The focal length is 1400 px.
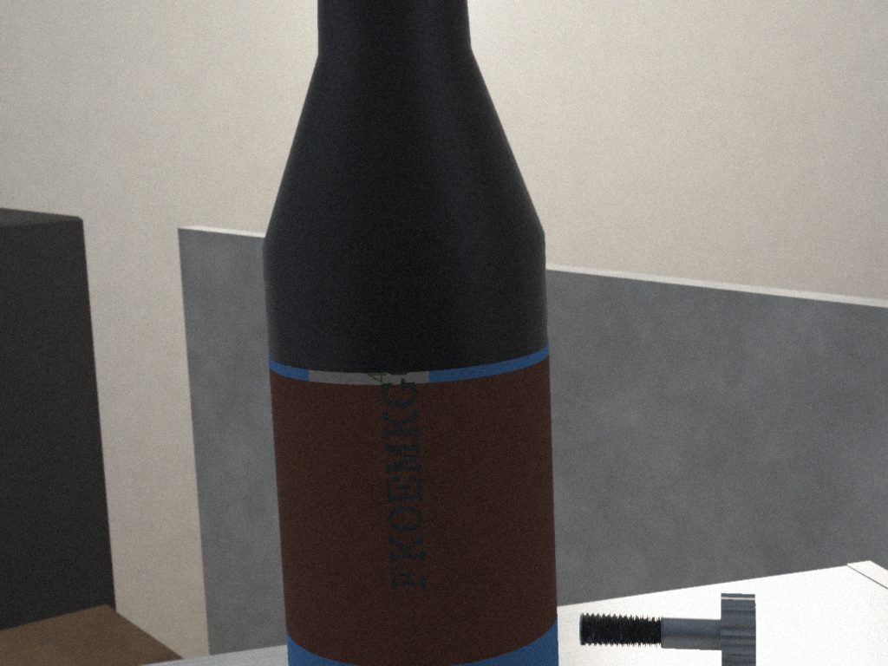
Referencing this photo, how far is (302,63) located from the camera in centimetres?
309.1

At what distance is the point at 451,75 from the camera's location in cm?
27.8

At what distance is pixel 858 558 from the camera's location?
73.5 cm

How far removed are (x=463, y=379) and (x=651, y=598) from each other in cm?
21.9

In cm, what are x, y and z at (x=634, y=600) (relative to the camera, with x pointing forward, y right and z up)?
(46.6, 6.3, -8.9)

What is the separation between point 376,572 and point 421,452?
0.027m

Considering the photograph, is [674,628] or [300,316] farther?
[674,628]

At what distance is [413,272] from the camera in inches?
10.57

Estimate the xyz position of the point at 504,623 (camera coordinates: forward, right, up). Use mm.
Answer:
(286, 12, -59)

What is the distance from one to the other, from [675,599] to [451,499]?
0.210 meters

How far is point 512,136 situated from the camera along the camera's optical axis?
3195 mm

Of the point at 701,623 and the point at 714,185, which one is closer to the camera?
the point at 701,623

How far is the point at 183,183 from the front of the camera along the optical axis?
308.7 centimetres

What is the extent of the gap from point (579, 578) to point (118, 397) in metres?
2.354

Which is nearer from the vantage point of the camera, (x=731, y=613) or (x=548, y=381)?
(x=548, y=381)

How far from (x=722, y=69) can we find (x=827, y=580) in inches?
114.57

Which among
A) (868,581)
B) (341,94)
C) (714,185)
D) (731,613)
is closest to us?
(341,94)

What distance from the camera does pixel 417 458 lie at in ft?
0.900

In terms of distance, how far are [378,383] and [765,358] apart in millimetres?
533

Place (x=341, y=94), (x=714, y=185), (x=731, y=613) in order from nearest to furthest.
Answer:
1. (x=341, y=94)
2. (x=731, y=613)
3. (x=714, y=185)

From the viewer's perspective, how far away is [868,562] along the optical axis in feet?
1.612

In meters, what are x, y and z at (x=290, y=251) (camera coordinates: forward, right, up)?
(0.278, -0.031, 0.016)

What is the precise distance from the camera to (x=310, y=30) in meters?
3.082
